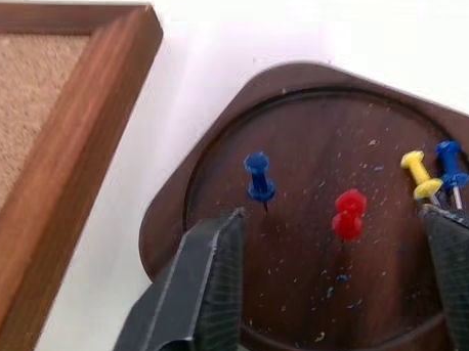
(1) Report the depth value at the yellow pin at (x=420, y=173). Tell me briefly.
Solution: Around 119 mm.
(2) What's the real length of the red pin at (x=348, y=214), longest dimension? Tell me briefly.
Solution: Roughly 14 mm.
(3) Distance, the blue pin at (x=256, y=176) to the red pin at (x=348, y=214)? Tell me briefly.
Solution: Straight line: 26 mm.
